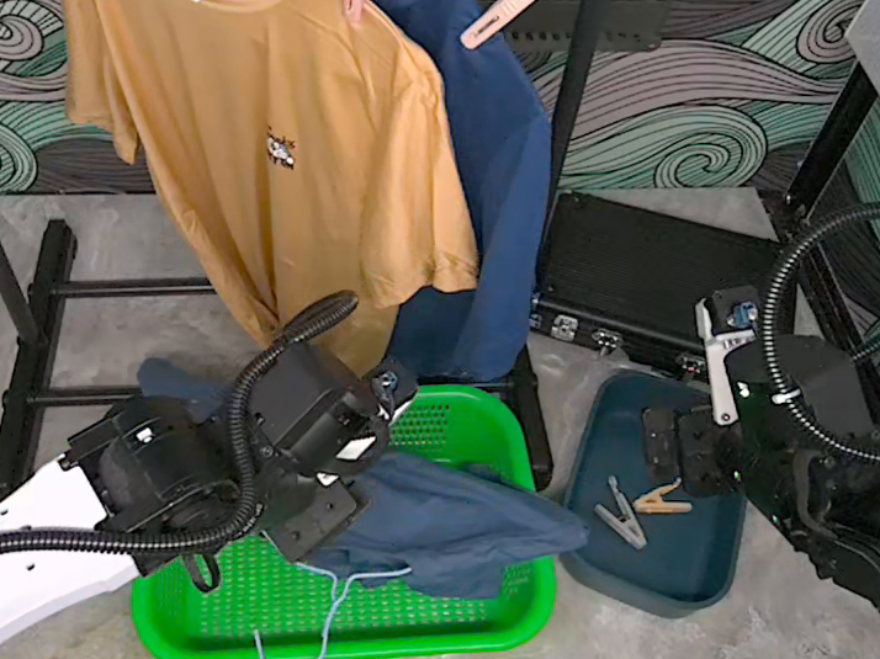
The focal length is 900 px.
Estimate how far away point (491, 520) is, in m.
0.830
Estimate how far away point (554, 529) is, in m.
0.805
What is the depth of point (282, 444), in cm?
50.8
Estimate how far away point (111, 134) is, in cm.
93.8
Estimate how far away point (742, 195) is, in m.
1.253
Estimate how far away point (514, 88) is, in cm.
60.0
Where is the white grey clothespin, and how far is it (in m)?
(624, 519), 0.919 m
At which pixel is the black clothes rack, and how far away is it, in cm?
(27, 397), 98.8 cm
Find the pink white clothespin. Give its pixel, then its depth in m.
(508, 8), 0.583 m
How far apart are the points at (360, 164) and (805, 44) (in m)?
0.703
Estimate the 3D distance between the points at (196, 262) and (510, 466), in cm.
38.2
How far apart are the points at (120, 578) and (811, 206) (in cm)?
114.1
